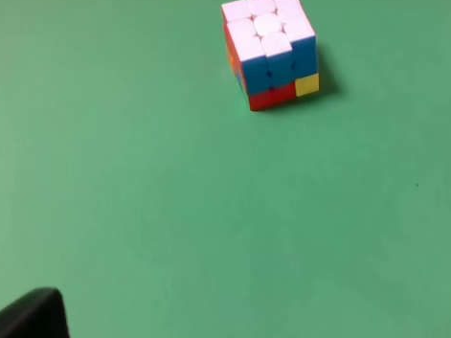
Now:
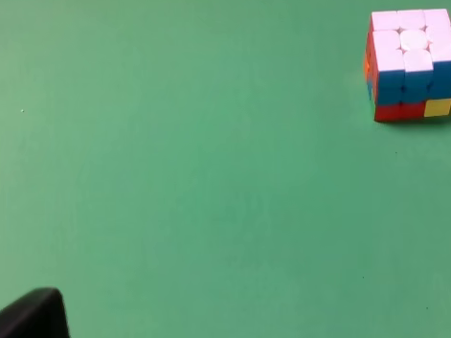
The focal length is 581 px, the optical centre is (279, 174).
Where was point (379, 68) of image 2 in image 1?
[241, 58]
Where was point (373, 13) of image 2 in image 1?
[224, 5]
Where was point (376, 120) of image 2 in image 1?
[252, 109]
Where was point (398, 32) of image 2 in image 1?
[251, 19]
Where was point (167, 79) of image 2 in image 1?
[26, 114]
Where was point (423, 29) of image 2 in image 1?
[275, 12]
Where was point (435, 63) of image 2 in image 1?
[292, 43]
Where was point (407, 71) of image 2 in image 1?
[268, 56]
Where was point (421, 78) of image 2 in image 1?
[283, 60]
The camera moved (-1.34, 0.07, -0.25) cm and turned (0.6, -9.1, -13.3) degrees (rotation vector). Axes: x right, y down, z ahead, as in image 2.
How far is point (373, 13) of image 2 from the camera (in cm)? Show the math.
In image 1: (224, 5)
Lens distortion: small
Corrected for the turn = (224, 5) rotated by (-0.6, 9.1, 13.3) degrees = (355, 14)
Parallax in x = 355 - 373 = -18 px
Pixels from centre = 355 - 279 = 76 px
Depth = (focal length * move right - pixels from centre * move ahead) / parallax = (581 * (-1.34) - 76 * (-0.25)) / (-18) = (-778.54 - (-19)) / (-18) = -759.54 / (-18) = 42.2 cm
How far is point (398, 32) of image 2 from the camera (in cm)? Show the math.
In image 1: (251, 19)
Lens distortion: small
Corrected for the turn = (251, 19) rotated by (-0.6, 9.1, 13.3) degrees = (379, 32)
Parallax in x = 379 - 398 = -19 px
Pixels from centre = 379 - 279 = 100 px
Depth = (focal length * move right - pixels from centre * move ahead) / parallax = (581 * (-1.34) - 100 * (-0.25)) / (-19) = (-778.54 - (-25)) / (-19) = -753.54 / (-19) = 39.7 cm
